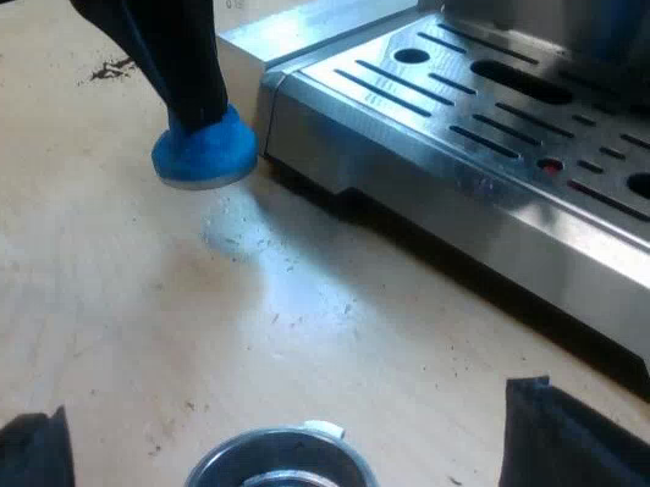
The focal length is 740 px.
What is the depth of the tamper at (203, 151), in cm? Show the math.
Physical size ≈ 4.9 cm
Opposite edges: (153, 165), (255, 137)
Size in pixels = √((255 - 153)² + (165 - 137)²) = 106 px
Depth = focal length · physical size / size in pixels = 740 · 4.9 / 106 = 34.2 cm
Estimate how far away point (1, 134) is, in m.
0.47
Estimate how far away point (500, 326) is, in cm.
32.4
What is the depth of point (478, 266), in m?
0.33
